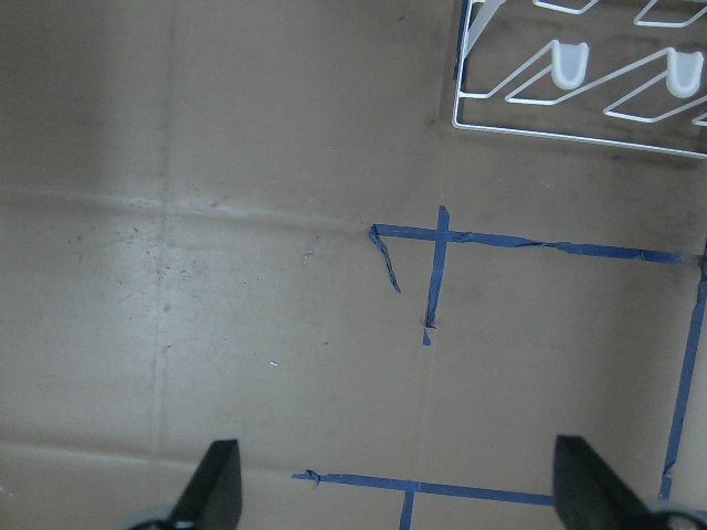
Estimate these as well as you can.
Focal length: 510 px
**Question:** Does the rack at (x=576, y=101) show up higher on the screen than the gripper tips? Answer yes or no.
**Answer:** yes

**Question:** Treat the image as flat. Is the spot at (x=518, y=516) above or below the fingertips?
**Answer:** below

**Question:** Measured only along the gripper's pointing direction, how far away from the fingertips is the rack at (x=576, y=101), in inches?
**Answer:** approx. 11.8 inches

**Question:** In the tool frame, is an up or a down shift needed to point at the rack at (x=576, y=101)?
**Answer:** up

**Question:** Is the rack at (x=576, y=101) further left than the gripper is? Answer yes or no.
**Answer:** no

